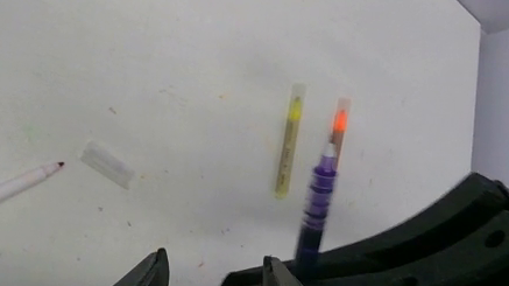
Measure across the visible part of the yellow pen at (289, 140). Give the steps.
Actual size ≈ 12.3 cm
Endpoints: (279, 198), (299, 84)
Apparent size = √((299 − 279)² + (198 − 84)²) = 116 px
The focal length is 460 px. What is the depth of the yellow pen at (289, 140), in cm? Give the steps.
Distance from the camera = focal length × actual size ÷ apparent size = 460 × 12.3 ÷ 116 = 48.8 cm
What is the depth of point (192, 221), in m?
0.394
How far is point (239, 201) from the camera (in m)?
0.427
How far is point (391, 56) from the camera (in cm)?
58.5
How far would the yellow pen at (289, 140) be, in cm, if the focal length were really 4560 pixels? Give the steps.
Distance from the camera = focal length × actual size ÷ apparent size = 4560 × 12.3 ÷ 116 = 483.5 cm
